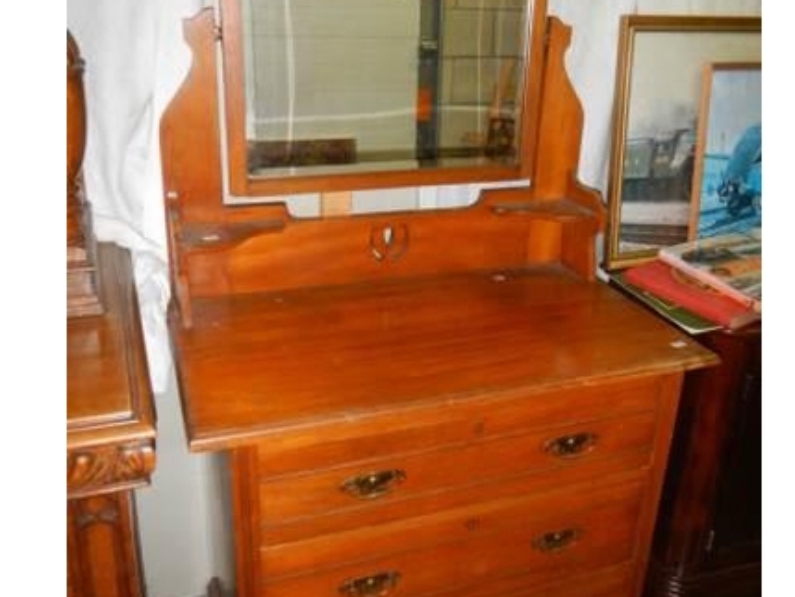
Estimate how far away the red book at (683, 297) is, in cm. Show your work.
Endpoints: (632, 266), (755, 322)
True span ≈ 29.0 cm
Apparent span = sqrt((755 - 632)^2 + (322 - 266)^2) = 135 px
Focal length ≈ 780 px
Depth = focal length * true span / apparent span = 780 * 29.0 / 135 = 167.6 cm
